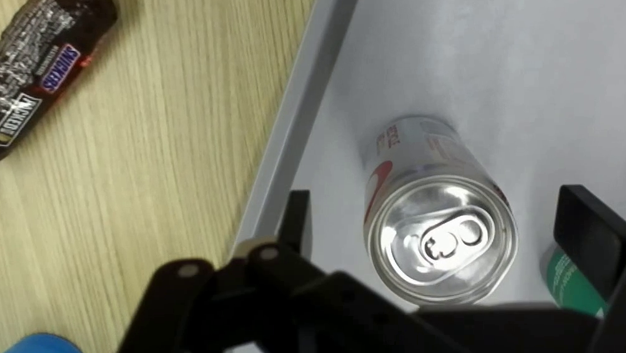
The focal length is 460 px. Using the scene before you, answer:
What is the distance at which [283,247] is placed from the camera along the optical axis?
11.7 centimetres

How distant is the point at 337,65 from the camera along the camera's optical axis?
0.25 metres

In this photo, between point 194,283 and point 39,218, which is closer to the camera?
point 194,283

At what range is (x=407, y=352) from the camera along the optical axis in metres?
0.07

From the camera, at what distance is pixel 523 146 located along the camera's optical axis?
251mm

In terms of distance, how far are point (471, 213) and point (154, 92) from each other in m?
0.20

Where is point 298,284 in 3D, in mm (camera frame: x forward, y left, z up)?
(101, 3, -23)

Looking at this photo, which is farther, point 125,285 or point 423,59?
point 125,285

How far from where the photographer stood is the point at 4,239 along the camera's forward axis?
313mm

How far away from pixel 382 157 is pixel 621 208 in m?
0.16

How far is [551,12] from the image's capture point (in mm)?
228

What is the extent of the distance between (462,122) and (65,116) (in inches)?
9.16

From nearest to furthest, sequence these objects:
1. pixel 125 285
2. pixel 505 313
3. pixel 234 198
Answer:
pixel 505 313, pixel 234 198, pixel 125 285

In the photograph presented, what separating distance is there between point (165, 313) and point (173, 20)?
0.669 feet

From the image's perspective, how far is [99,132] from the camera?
283 mm

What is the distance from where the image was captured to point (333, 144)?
0.27 m

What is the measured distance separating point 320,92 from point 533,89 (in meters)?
0.12

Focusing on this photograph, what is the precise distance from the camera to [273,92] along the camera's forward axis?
0.26 metres

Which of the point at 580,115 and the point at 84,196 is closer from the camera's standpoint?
the point at 580,115

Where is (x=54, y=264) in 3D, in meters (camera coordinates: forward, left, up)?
(0.315, 0.167, -0.057)

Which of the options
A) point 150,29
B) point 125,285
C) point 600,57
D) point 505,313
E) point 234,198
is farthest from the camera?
point 125,285

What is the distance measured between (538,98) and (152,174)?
0.758 ft

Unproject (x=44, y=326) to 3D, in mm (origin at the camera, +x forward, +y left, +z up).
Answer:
(331, 182, -101)
